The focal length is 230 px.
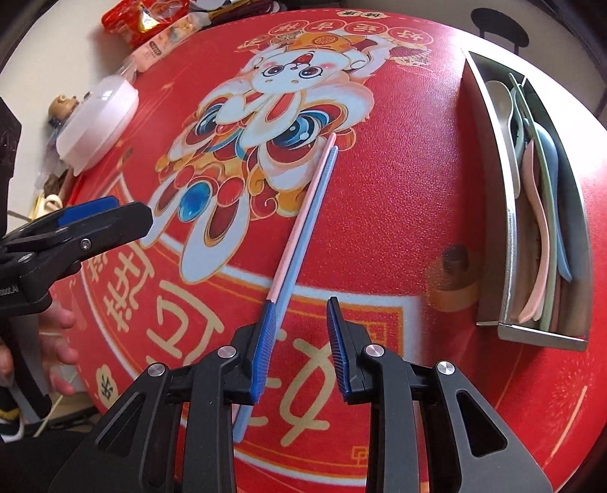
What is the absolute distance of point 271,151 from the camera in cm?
18.3

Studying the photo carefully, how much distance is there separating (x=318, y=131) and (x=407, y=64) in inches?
6.41

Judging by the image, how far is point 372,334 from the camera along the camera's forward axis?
12.6 cm

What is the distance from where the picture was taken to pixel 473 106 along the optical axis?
14.5 centimetres

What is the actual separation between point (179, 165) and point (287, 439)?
261 millimetres

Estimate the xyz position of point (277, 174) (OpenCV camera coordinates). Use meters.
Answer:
(-0.017, -0.060, 0.174)

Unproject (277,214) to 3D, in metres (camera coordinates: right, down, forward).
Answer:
(-0.015, -0.027, 0.164)

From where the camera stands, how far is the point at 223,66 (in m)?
0.270

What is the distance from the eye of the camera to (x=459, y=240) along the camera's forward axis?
0.127 meters

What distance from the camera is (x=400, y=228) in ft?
0.460

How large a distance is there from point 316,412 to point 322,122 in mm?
219

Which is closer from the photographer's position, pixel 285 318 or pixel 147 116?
pixel 285 318

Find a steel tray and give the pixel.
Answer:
(508, 242)

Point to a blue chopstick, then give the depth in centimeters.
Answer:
[309,219], 15.4 centimeters

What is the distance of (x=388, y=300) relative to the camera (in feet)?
0.426

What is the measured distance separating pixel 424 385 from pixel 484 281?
9.2 centimetres

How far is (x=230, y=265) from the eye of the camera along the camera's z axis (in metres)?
0.161

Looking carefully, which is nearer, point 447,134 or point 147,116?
point 447,134

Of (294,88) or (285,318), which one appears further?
(294,88)
